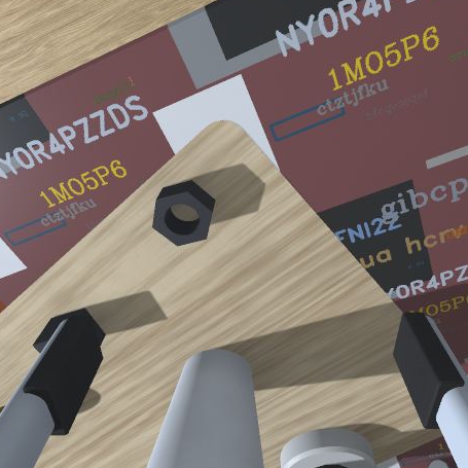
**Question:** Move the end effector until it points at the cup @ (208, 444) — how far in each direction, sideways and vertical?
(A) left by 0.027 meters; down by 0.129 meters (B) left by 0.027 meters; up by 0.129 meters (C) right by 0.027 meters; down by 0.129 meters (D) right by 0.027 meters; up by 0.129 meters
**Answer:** (A) left by 0.027 meters; down by 0.129 meters

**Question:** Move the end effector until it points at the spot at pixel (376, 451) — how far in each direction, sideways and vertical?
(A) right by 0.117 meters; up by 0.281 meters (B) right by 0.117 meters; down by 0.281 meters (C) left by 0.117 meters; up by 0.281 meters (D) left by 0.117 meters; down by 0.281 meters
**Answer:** (B) right by 0.117 meters; down by 0.281 meters

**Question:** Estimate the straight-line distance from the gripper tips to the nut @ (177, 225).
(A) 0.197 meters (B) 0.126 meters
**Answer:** (B) 0.126 meters

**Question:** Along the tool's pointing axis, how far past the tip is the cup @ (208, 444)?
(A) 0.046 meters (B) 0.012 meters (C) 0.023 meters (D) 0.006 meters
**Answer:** (A) 0.046 meters

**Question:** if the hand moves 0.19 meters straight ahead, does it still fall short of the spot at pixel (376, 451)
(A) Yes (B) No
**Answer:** (B) No

